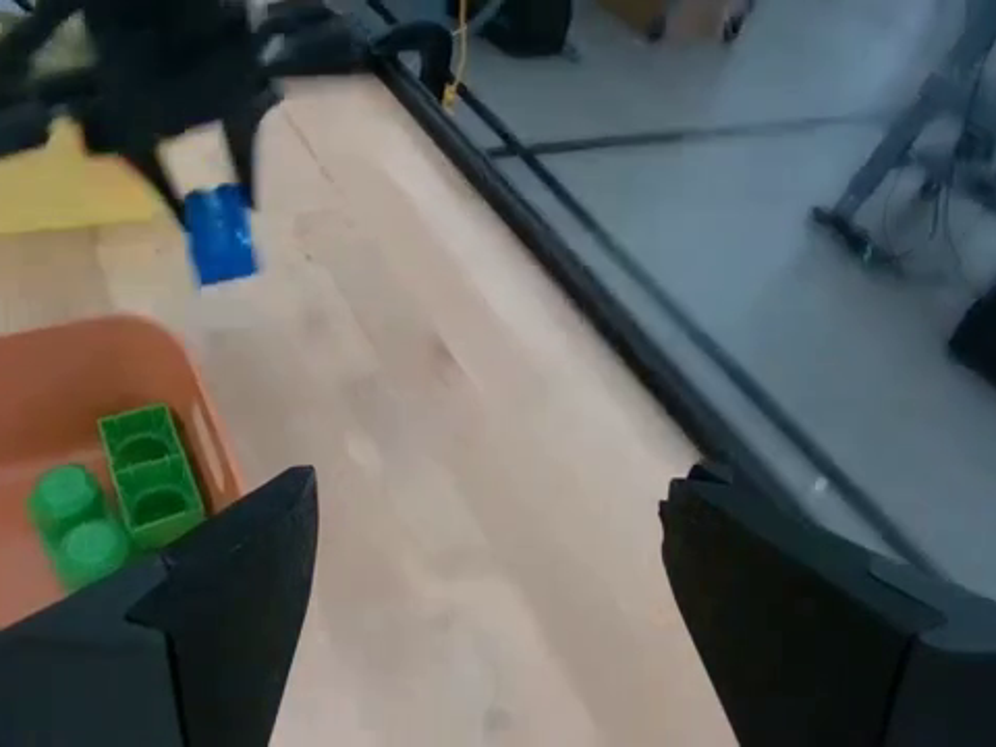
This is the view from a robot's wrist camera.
Measured from the camera, the farther of the blue block at [220, 247] and the small green block at [160, 505] is the blue block.
Lengthwise, the blue block at [220, 247] comes in at around 2in.
The distance of the blue block at [220, 247] from the small green block at [160, 505] is about 6in.
